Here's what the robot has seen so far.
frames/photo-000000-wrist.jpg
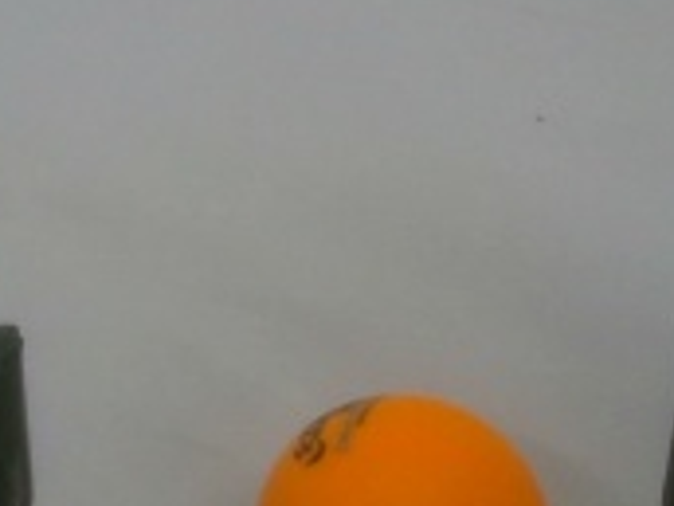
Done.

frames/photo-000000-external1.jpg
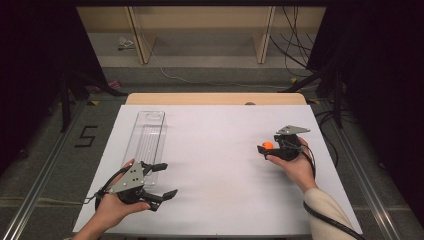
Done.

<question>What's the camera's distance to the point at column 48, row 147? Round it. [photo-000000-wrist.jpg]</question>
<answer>20cm.</answer>
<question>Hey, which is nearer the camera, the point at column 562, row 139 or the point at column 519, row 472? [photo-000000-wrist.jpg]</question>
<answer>The point at column 519, row 472.</answer>
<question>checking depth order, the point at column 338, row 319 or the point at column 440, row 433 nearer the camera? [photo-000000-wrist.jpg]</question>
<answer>The point at column 440, row 433.</answer>
